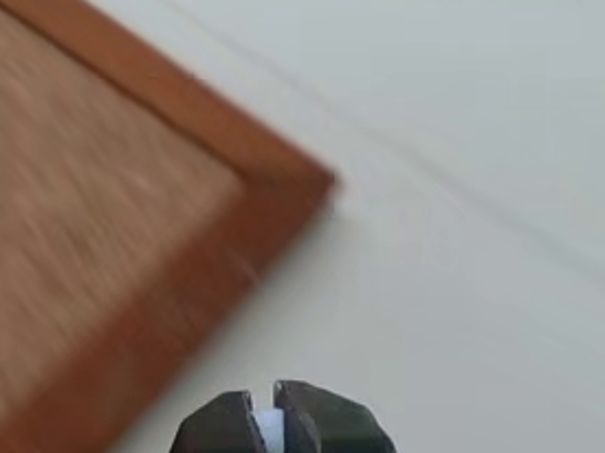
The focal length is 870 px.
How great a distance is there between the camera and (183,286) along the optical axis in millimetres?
181

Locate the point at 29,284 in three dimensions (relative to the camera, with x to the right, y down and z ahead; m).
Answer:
(-0.055, 0.012, 0.171)

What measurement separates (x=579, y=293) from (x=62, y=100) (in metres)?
0.146

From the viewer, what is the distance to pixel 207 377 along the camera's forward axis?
0.594 ft

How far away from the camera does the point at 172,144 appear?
21.4 centimetres

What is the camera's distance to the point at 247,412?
0.282ft

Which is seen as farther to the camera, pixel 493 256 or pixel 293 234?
pixel 493 256

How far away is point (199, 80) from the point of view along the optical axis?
23.1 cm

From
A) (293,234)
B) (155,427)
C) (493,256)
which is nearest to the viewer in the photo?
(155,427)

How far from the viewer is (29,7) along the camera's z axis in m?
0.225

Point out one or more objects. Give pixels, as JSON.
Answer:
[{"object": "pushpins", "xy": [265, 427]}]

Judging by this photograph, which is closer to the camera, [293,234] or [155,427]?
[155,427]

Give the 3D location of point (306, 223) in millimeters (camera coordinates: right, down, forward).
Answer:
(1, 0, 208)

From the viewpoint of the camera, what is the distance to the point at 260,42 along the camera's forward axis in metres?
0.272

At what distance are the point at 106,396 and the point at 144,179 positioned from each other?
0.201 feet

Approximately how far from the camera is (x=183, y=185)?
0.206 meters

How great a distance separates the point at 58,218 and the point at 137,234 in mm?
18

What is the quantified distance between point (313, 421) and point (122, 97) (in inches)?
5.97
